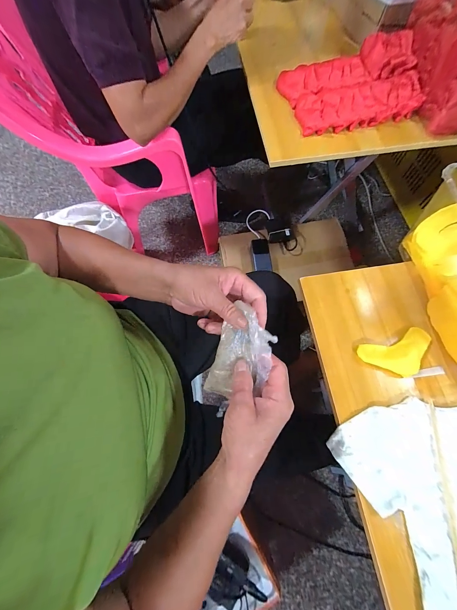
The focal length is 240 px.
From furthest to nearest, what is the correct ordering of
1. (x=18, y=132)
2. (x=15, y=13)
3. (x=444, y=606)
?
1. (x=15, y=13)
2. (x=18, y=132)
3. (x=444, y=606)

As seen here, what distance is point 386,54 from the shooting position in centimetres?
50.2

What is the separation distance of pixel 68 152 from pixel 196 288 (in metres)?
0.54

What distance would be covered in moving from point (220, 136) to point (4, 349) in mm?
777

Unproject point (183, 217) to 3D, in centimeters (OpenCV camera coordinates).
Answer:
(-20.4, -40.4, 112.3)

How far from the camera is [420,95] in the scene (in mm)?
475

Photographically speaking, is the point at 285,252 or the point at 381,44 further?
the point at 285,252

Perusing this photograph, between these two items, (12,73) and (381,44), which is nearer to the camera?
(381,44)

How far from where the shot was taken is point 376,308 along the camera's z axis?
405 mm

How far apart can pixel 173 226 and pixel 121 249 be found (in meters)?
0.84

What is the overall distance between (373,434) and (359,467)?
0.156 feet

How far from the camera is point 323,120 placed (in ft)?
1.58

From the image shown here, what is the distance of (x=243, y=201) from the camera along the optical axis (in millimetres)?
1072

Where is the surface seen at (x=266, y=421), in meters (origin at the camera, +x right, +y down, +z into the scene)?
(0.037, 0.113, 0.238)

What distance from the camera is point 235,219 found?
1.08 meters

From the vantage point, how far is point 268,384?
10.14 inches

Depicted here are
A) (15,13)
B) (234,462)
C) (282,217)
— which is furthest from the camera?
(282,217)

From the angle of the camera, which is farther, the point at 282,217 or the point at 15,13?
the point at 282,217

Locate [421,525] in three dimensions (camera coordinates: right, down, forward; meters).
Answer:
(0.234, 0.267, 0.296)

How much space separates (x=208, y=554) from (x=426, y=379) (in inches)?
14.21

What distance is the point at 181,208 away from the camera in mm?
1124

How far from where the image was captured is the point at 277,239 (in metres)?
0.82

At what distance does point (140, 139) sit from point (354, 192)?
949mm
